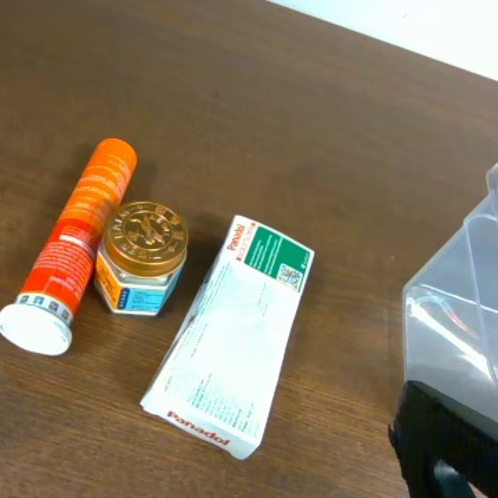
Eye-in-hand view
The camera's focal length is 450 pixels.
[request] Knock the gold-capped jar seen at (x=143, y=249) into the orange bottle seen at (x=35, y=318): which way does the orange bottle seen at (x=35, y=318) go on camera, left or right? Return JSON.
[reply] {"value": "left"}
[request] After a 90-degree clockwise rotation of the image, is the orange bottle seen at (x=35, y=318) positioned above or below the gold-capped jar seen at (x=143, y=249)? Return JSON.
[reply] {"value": "above"}
